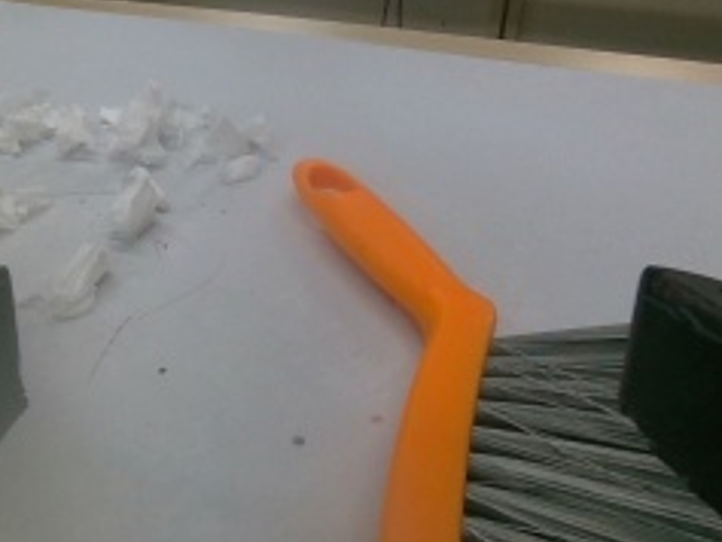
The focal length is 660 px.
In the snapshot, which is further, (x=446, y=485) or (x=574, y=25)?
(x=574, y=25)

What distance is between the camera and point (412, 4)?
1438 mm

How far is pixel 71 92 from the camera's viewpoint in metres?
0.35

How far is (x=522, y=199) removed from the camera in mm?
276

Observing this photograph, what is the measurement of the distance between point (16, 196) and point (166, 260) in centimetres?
8.4

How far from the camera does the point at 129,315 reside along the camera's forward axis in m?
0.20

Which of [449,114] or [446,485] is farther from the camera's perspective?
[449,114]

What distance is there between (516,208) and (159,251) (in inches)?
5.47

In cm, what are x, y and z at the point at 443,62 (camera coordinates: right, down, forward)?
(4.8, -12.4, 40.1)

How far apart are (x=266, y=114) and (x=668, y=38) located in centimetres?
129.0

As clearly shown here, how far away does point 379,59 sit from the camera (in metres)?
0.40

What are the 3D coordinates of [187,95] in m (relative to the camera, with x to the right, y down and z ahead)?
(-0.094, -0.095, 0.346)

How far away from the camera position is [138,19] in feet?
1.49

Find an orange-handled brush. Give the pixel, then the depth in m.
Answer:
[409,281], 0.209 m

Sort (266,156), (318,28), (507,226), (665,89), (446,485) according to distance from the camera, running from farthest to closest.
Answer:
(318,28)
(665,89)
(266,156)
(507,226)
(446,485)

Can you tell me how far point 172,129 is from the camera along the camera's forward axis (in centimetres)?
29.5

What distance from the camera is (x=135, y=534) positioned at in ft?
0.48

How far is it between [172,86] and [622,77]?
25.1cm
